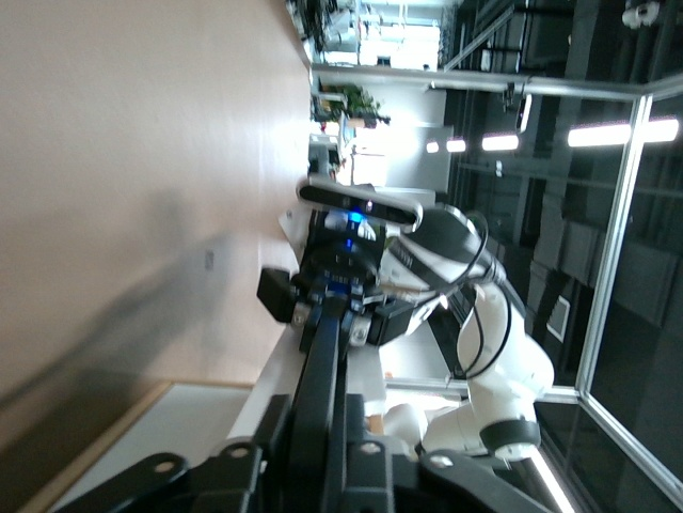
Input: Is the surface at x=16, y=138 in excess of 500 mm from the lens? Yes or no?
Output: No.
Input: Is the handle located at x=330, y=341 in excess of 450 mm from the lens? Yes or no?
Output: No.
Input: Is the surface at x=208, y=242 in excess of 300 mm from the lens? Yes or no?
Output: Yes.
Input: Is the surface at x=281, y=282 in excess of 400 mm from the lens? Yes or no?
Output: No.
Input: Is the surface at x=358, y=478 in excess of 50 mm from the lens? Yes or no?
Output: Yes.
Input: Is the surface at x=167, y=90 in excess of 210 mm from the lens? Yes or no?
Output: Yes.
